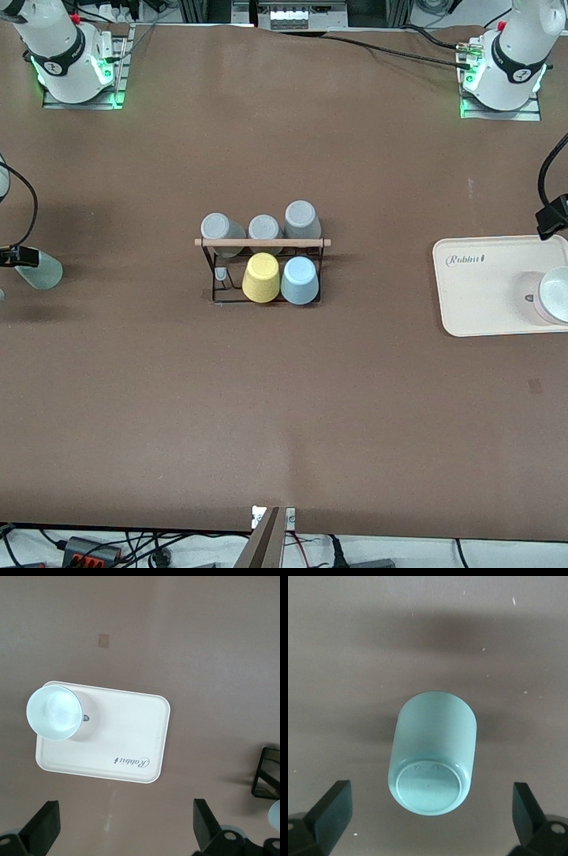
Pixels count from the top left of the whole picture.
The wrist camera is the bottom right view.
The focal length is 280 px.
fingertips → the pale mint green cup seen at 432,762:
0.7 inches
